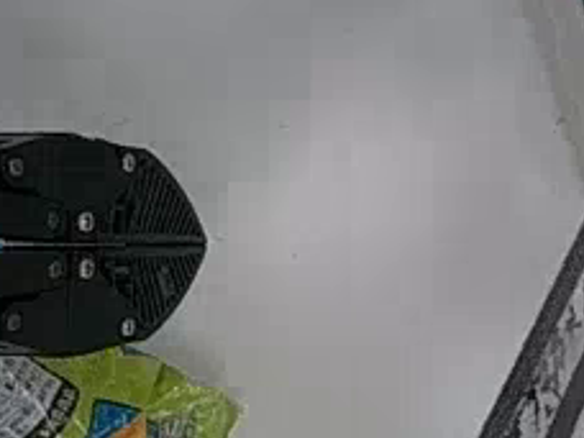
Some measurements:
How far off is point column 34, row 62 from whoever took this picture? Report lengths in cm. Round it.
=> It's roughly 24 cm from the lens.
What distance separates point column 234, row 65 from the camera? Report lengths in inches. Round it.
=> It's 12 in away.
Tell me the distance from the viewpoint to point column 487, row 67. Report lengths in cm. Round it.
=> Approximately 44 cm.
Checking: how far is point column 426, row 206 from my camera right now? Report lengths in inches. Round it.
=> The depth is 16 in.
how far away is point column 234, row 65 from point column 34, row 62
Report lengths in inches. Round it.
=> 4 in
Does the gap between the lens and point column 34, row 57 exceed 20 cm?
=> Yes.
